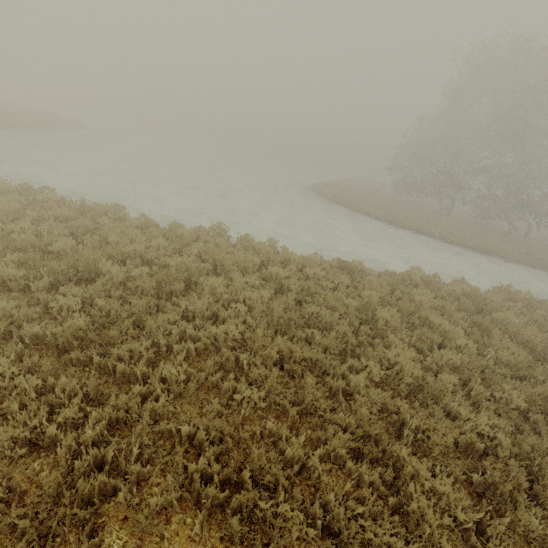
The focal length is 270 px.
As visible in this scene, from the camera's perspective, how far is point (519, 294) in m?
11.6

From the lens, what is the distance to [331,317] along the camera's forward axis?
6703 mm

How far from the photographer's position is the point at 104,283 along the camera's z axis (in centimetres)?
590

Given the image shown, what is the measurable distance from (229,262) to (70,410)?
185 inches

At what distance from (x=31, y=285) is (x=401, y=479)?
24.1 feet

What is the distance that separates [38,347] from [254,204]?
1549cm

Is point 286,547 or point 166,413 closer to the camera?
point 286,547

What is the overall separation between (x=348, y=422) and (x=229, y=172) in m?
27.9

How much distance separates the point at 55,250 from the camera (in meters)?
6.69

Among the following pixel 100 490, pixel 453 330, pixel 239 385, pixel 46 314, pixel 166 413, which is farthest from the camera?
pixel 453 330

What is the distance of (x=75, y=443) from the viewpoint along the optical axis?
11.1 ft

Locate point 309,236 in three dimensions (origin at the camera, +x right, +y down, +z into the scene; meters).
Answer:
(1.92, -2.01, 14.80)

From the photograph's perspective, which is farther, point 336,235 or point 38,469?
point 336,235

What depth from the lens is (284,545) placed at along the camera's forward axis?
3.11m

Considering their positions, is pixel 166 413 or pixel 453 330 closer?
pixel 166 413

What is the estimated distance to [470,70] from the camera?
25.8m

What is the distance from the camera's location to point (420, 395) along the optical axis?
5152 millimetres

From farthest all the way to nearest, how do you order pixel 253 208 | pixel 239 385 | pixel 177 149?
pixel 177 149 > pixel 253 208 > pixel 239 385

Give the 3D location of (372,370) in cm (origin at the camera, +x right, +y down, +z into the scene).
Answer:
(197, 192, 545)

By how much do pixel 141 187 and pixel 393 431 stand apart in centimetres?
1700

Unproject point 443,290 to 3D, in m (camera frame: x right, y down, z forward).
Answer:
(6.22, 0.61, 10.03)

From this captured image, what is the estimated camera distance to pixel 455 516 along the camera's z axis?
3.57m

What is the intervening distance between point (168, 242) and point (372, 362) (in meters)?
6.92
